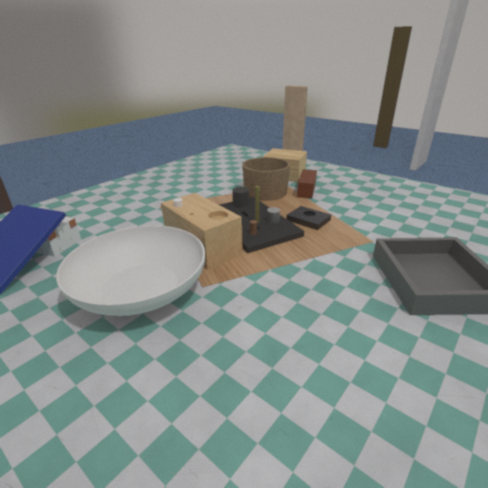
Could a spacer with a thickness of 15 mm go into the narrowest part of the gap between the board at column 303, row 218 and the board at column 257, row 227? No.
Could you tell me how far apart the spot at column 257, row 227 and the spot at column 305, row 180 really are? 199 mm.
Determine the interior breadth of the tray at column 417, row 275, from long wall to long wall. 108 mm.
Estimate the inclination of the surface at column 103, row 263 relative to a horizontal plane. 37 degrees.
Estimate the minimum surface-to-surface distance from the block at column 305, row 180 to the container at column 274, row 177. 22 mm.
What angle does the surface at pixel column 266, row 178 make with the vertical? 2 degrees.
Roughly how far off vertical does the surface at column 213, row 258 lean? 0 degrees.
